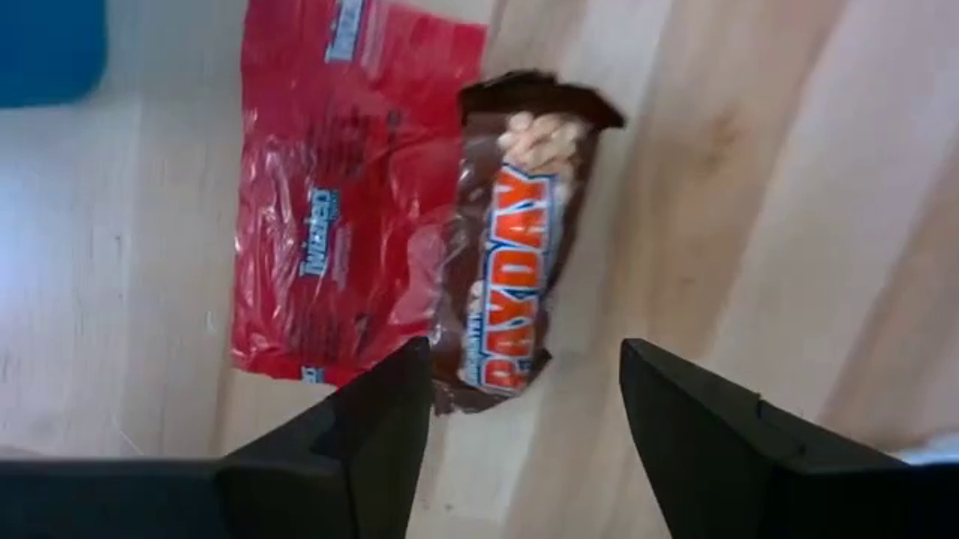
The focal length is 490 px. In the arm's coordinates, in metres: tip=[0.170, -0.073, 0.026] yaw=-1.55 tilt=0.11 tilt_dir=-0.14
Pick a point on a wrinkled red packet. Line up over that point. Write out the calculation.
Wrinkled red packet: at (361, 66)
Where the gripper would land: (523, 340)
Error right in the image ~ -0.041 m
Error up in the image ~ 0.067 m
Image right, in the arm's axes = (cos(yaw), sin(yaw)) = (cos(-1.55), sin(-1.55)) = (0.021, -1.000)
Image up, in the arm's axes = (-sin(yaw), cos(yaw)) = (1.000, 0.021)
Move = error right * image right + error up * image up = -0.041 * (0.021, -1.000) + 0.067 * (1.000, 0.021) = (0.066, 0.042) m
Target = tip + move = (0.170, -0.073) + (0.066, 0.042) = (0.236, -0.031) m
Distance to move = sqrt(0.066**2 + 0.042**2) = 0.078 m
Already lined up (within 0.02 m)? 0.078 >= 0.02, so no
